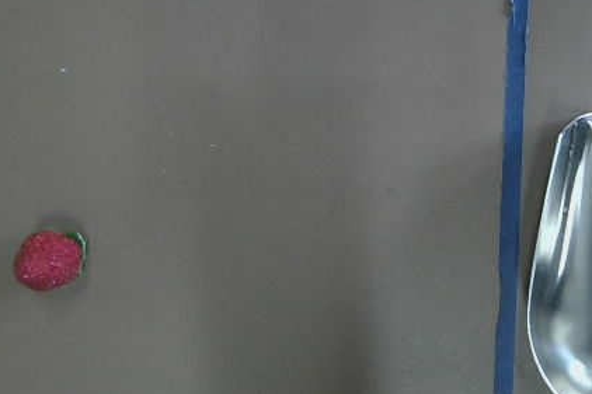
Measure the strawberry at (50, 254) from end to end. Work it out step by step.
Physical size ≈ 3.0 cm
Endpoints: (50, 230), (50, 289)
Apparent size = 289 - 230 = 59 px
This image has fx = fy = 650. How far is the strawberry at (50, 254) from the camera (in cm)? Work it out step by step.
Depth = focal length × physical size / apparent size = 650 × 3.0 / 59 = 33.1 cm
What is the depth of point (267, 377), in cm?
35.0
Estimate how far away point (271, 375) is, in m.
0.350
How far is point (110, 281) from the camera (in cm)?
35.4
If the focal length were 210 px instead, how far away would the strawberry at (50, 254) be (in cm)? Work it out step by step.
Depth = focal length × physical size / apparent size = 210 × 3.0 / 59 = 10.7 cm
